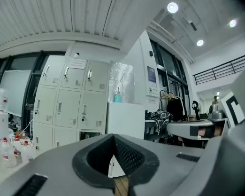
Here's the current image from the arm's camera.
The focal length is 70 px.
Input: am i right that pixel [117, 88] is further from camera than pixel [165, 69]
(yes/no)
Output: No.
Input: am i right that the cluttered desk at [153, 119] is further from camera than the flat white panel at [125, 119]
(yes/no)
Output: Yes.
Input: am i right that pixel [133, 102] is further from camera than pixel [161, 98]
(yes/no)
Output: No.
Input: am i right that pixel [88, 72] is further from camera than pixel [137, 95]
(yes/no)
Output: No.
